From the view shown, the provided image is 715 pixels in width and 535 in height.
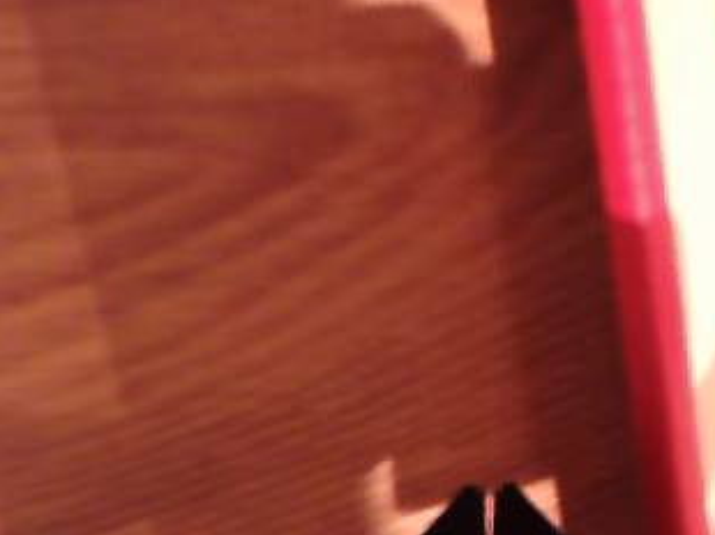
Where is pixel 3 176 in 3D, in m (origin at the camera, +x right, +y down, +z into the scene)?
(-0.049, -0.013, 0.153)

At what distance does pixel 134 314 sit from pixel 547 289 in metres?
0.064

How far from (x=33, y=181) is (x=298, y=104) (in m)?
0.039

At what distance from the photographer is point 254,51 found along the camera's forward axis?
155mm

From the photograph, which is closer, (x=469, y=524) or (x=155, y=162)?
(x=469, y=524)

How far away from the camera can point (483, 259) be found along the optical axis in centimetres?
16.4

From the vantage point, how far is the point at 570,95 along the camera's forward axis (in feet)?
0.531

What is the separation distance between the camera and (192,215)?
0.157 metres

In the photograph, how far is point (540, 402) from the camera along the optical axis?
6.62 inches

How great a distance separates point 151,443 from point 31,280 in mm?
30

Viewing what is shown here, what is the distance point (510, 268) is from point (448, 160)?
20mm

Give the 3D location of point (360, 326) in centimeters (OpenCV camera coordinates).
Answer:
(0.1, 0.9, 16.2)

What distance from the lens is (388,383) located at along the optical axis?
0.164m

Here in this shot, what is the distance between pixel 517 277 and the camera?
16.5 cm

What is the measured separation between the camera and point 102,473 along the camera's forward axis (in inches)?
6.30

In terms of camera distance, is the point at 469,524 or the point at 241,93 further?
the point at 241,93

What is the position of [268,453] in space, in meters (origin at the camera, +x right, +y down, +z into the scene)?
(-0.014, 0.029, 0.163)

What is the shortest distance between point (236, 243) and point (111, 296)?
0.064 ft

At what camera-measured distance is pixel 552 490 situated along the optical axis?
0.560 ft

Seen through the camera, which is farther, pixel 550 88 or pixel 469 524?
pixel 550 88
